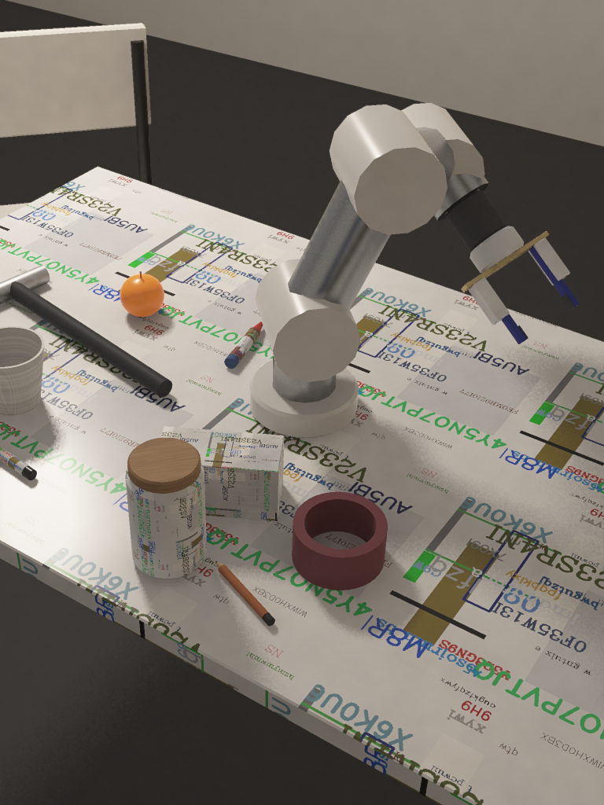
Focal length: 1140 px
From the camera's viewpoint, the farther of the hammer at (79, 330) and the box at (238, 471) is the hammer.
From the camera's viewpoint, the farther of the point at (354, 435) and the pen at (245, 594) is the point at (354, 435).
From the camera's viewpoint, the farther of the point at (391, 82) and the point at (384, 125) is the point at (391, 82).
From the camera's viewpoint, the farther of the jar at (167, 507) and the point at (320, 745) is the point at (320, 745).
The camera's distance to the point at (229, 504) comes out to 1.26 m.
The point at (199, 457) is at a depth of 1.14 m.
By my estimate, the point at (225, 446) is 1.25 m from the camera.
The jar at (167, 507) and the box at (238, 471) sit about 0.12 m from each other.
